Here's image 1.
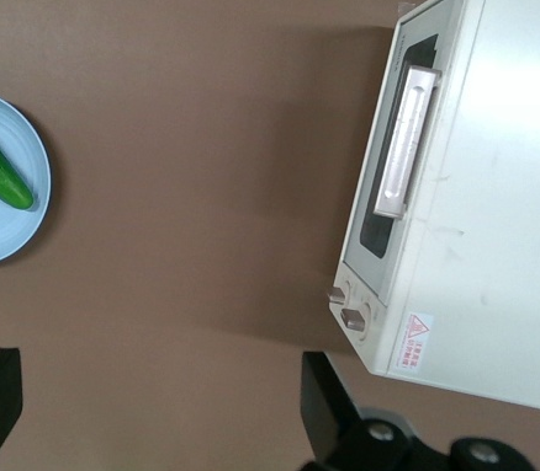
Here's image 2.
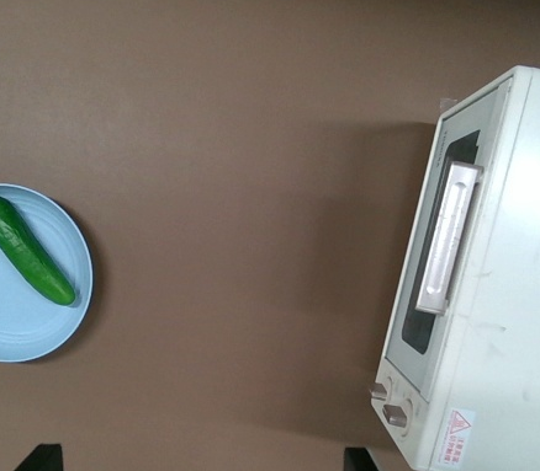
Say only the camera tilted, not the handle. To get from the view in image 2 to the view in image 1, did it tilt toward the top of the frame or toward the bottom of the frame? toward the bottom of the frame
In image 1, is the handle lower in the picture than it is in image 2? no
